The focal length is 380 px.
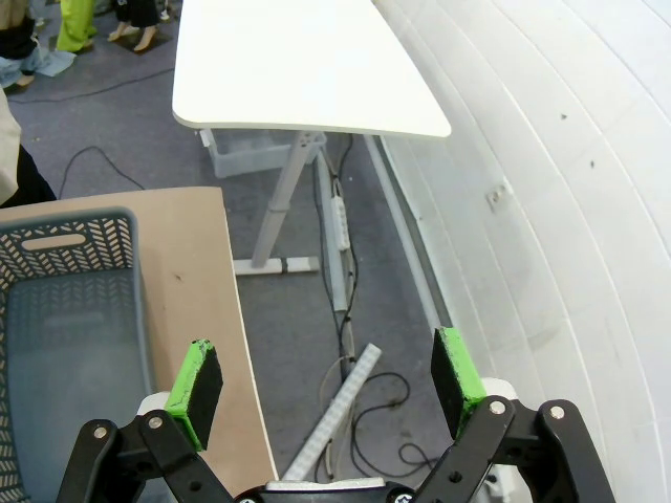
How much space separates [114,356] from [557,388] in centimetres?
125.7

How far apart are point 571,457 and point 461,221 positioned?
59.08 inches

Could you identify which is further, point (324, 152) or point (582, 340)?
point (324, 152)

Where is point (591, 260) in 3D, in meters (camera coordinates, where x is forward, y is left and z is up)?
(0.947, -0.753, 0.002)

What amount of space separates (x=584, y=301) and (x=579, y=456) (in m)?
1.146

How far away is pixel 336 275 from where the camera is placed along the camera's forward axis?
5.150ft

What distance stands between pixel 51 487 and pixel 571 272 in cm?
129.9

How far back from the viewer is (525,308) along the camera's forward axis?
1207 mm

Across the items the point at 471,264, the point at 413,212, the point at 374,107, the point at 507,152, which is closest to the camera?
the point at 374,107

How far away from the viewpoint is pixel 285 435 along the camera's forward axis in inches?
48.54

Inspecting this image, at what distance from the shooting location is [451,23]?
1332mm

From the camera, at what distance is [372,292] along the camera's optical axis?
1.595 m

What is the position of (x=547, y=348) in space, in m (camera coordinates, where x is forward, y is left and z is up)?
(1.122, -0.712, -0.293)

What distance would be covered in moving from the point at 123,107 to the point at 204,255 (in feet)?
5.374

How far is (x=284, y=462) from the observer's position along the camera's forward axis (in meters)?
1.185

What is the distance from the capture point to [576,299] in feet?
3.303

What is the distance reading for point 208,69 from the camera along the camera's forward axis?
65.4cm

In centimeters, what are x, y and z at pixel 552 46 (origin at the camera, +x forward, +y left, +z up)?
(93.5, -68.6, 68.2)

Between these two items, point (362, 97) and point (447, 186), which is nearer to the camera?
point (362, 97)

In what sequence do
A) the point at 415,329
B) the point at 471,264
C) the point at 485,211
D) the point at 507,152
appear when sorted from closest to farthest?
the point at 507,152 < the point at 485,211 < the point at 471,264 < the point at 415,329

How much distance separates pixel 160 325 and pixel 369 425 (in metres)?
1.109

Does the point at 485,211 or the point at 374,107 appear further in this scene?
the point at 485,211

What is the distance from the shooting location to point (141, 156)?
1521 millimetres
